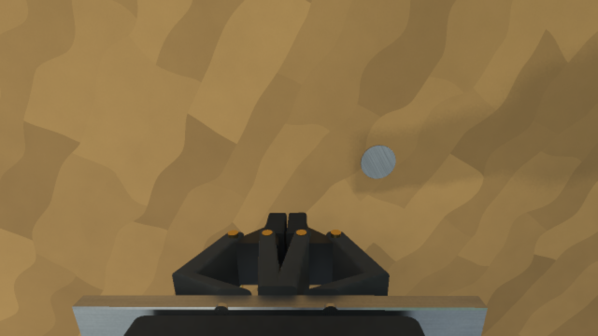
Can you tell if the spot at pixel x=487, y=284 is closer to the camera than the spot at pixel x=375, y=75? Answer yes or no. No.
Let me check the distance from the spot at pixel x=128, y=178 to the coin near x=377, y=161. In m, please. 0.168
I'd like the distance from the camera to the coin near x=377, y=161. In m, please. 0.190
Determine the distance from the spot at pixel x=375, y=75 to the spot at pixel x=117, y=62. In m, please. 0.154
